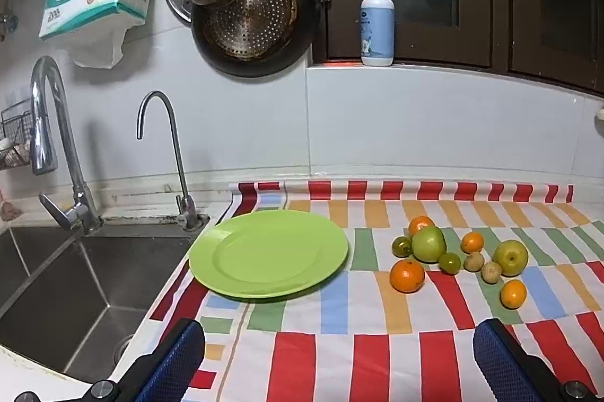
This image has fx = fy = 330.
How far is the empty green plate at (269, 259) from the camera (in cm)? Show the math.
True size ≈ 22.1 cm
Opposite edges: (188, 262), (349, 246)
Size in the image = √((349 - 188)² + (262 - 246)²) = 162 px
Distance from the camera = focal length × true size / size in the image = 330 × 22.1 / 162 = 45.0 cm
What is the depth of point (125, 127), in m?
0.566
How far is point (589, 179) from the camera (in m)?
0.606
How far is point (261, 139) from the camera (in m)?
0.590
